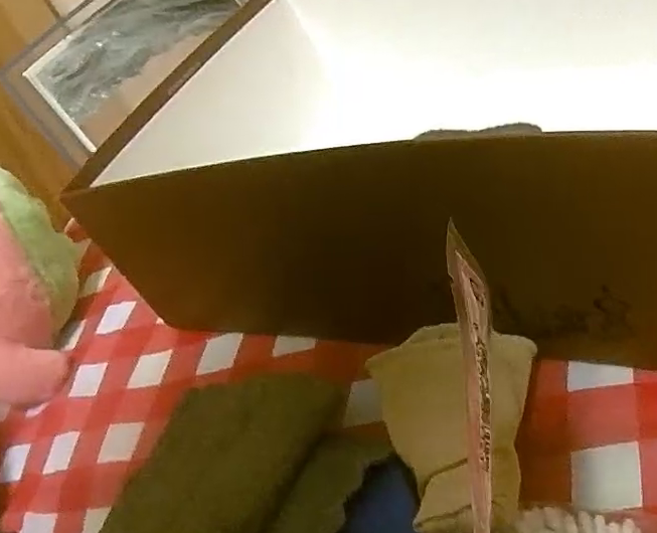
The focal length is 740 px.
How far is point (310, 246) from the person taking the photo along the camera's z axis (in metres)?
0.339

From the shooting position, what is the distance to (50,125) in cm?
60.4

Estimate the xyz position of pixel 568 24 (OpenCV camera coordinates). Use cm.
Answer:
(14.7, -16.4, 45.8)

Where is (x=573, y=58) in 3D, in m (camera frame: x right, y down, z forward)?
(0.156, -0.145, 0.475)

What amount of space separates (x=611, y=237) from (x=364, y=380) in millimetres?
157

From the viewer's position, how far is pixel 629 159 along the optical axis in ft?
0.711

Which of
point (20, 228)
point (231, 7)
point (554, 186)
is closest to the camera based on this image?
point (554, 186)

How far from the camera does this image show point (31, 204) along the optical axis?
534 mm

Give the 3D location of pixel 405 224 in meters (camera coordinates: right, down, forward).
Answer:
(0.030, -0.016, 0.294)

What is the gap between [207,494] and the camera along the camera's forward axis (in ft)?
1.017

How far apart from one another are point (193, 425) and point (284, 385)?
0.059m

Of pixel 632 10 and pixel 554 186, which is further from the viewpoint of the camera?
pixel 632 10

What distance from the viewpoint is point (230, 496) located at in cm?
29.9

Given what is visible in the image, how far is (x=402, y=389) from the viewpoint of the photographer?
0.297m

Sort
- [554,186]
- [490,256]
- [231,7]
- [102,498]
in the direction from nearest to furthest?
[554,186]
[490,256]
[102,498]
[231,7]

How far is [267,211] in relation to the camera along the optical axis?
334 mm

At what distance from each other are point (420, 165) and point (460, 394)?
0.292ft

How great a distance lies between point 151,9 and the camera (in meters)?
0.631

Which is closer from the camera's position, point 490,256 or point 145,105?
point 490,256

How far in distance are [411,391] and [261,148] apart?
29.6 cm

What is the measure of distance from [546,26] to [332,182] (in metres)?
0.252

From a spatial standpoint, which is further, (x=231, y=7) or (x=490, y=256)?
(x=231, y=7)
